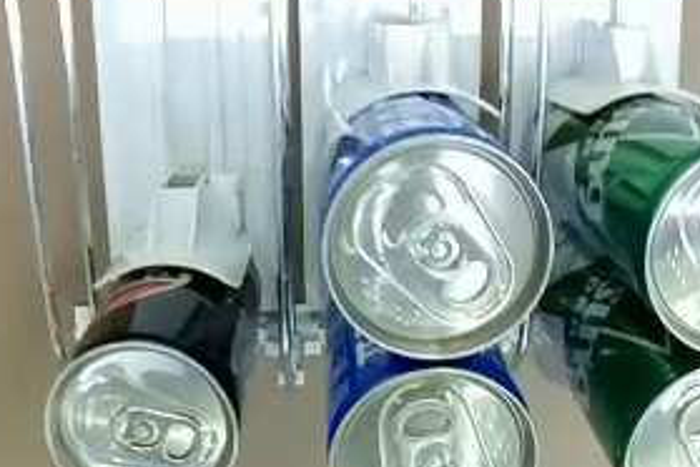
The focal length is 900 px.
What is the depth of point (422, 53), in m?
0.296
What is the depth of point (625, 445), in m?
0.219
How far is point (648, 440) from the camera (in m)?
0.221
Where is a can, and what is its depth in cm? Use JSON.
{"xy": [435, 222], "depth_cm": 19.9}
